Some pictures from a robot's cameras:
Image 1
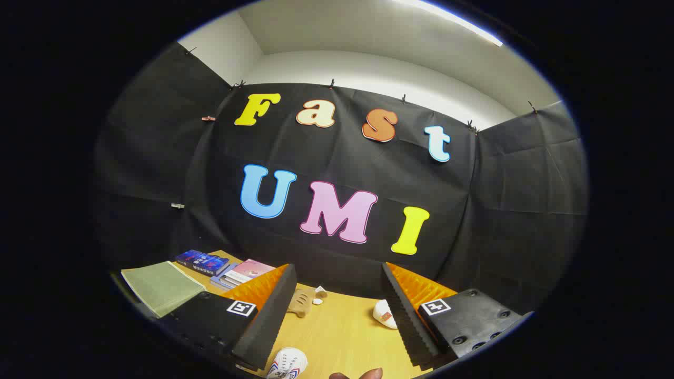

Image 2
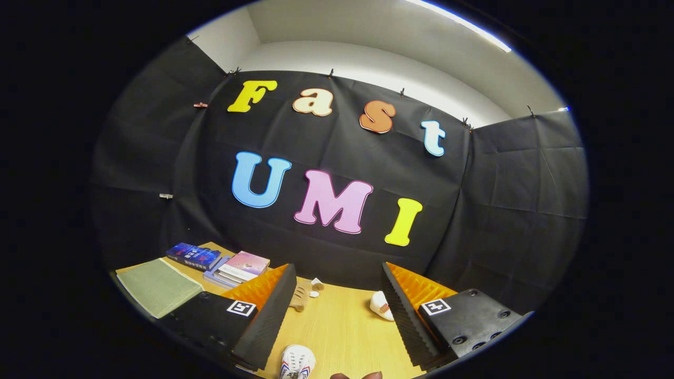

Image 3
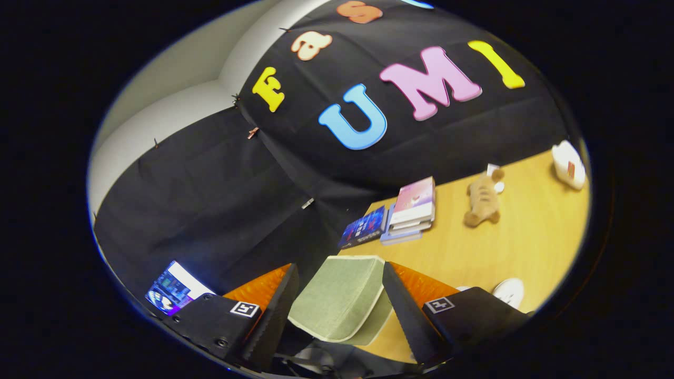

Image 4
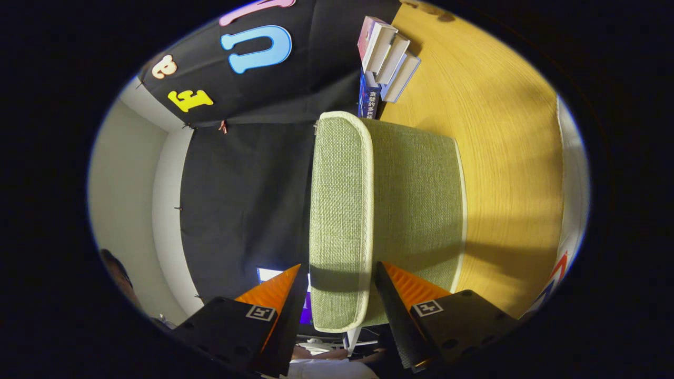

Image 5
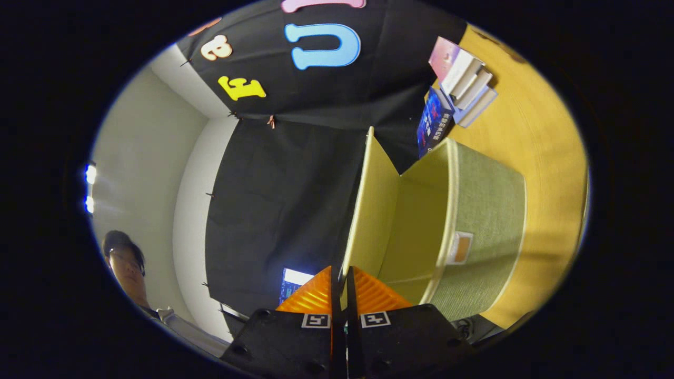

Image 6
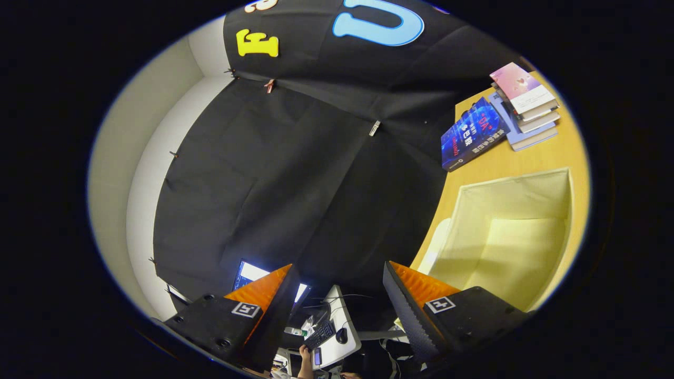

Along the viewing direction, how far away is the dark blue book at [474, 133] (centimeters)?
about 34.4 cm

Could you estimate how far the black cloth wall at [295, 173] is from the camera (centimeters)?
about 84.5 cm

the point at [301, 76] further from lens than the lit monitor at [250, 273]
yes

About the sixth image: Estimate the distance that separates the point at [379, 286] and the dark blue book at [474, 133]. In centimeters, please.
about 93.9 cm

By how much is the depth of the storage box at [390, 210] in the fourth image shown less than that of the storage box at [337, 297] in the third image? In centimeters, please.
18.0 cm

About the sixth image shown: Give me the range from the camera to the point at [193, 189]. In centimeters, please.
about 72.1 cm

